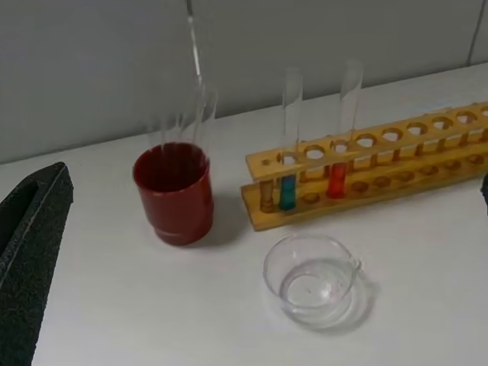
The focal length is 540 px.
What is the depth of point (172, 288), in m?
0.553
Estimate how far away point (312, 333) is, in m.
0.504
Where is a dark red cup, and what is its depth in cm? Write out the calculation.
Pixel: (171, 167)
Edges: (162, 145), (194, 240)
Apparent size = sqrt((194 - 162)**2 + (240 - 145)**2) = 100 px
True size ~ 11.0 cm
Distance = focal length * true size / apparent size = 540 * 11.0 / 100 = 59.4 cm
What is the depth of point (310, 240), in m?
0.575
